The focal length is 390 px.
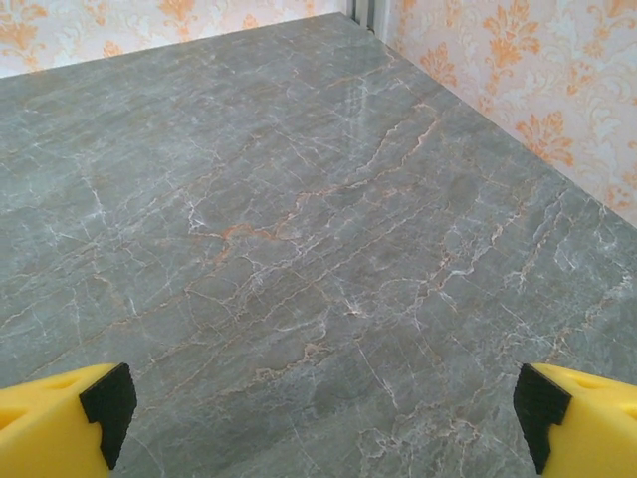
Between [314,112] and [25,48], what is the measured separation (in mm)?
277

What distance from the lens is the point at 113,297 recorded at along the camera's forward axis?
0.624ft

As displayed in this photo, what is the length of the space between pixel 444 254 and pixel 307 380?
0.098 m

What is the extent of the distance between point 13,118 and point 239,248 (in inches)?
9.08

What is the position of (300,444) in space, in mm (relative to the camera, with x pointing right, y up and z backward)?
(-9, -80, -148)

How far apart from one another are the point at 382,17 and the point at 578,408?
0.466 metres

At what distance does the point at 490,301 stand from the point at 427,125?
149 mm

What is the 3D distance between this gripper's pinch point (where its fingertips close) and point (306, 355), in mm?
80

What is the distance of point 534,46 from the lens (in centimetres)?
29.4

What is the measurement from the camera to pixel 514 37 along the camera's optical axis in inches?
12.12

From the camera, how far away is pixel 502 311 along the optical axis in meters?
0.185

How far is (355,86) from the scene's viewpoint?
1.064ft

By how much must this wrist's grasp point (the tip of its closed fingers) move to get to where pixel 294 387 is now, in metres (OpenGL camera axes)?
(-0.012, -0.028, -0.068)

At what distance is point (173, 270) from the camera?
0.201 m

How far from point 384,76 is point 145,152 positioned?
0.671 ft

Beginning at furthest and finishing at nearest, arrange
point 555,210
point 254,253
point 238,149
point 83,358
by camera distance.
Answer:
point 238,149 > point 555,210 > point 254,253 > point 83,358

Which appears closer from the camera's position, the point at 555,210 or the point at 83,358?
the point at 83,358

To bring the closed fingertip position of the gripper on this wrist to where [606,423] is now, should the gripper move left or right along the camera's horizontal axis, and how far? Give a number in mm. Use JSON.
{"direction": "right", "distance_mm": 48}

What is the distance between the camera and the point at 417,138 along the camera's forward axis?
27.5 centimetres

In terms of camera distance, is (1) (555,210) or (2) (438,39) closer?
(1) (555,210)

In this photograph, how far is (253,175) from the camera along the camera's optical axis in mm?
249

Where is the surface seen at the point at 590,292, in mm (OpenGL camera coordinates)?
(133, -28, -191)

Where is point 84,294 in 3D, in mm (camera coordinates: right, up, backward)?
(-118, -29, -192)

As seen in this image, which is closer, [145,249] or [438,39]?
[145,249]

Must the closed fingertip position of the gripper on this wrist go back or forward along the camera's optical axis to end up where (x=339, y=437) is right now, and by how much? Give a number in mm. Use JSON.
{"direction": "forward", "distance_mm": 56}

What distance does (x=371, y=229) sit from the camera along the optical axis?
21.9 centimetres

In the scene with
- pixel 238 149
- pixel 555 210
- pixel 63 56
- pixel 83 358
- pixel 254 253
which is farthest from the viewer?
pixel 63 56
